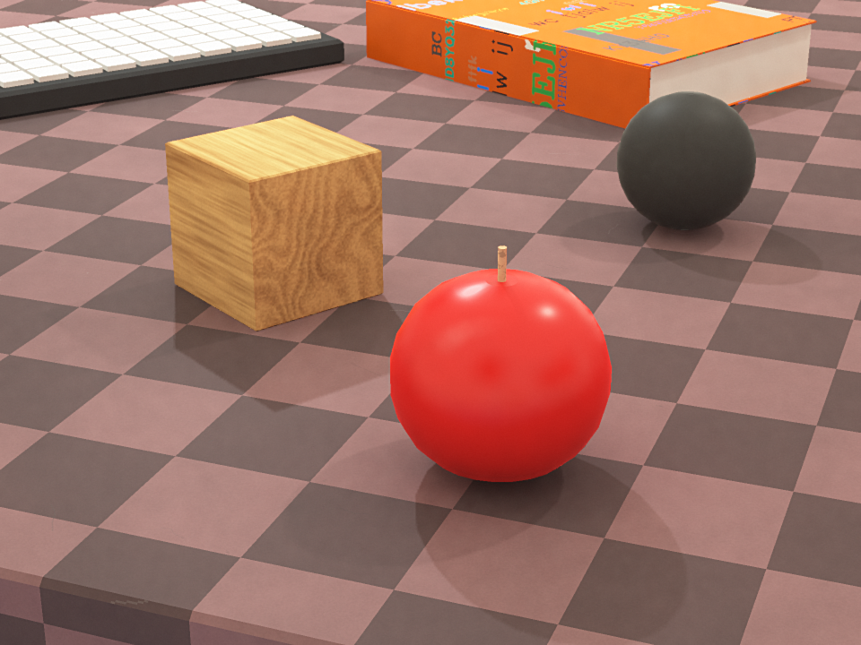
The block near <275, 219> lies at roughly 56.8 centimeters from the camera.
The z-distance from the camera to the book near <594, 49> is 81.6 centimeters.
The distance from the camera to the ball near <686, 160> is 63.9 centimeters.
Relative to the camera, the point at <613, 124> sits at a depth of 81.2 centimeters.
